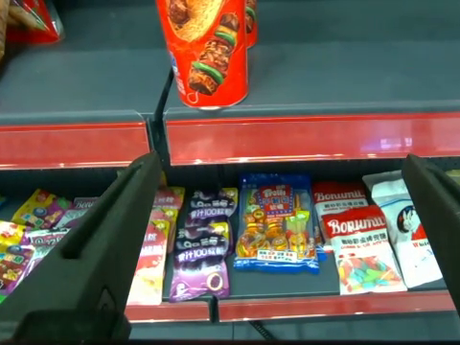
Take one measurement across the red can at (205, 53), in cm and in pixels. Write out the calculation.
Actual size ≈ 6.0 cm
Endpoints: (170, 54), (245, 52)
Apparent size = √((245 - 170)² + (54 - 52)²) = 75 px
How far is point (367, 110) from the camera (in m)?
0.269
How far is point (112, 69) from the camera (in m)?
0.330
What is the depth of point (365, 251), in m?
0.596
